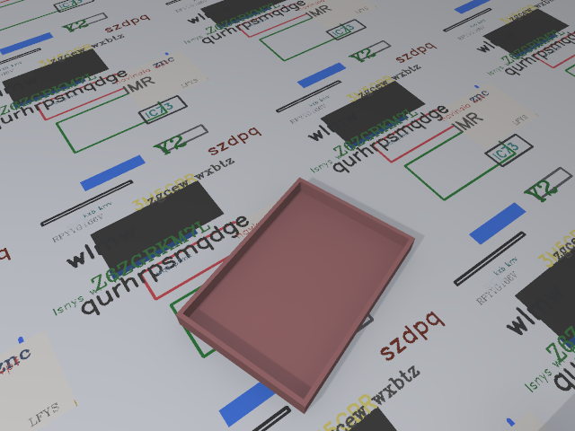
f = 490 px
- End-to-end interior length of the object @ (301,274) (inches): 4.2 in
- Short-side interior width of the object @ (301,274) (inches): 2.9 in
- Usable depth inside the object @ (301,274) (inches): 0.4 in
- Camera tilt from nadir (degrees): 36 deg
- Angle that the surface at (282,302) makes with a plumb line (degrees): 90 deg
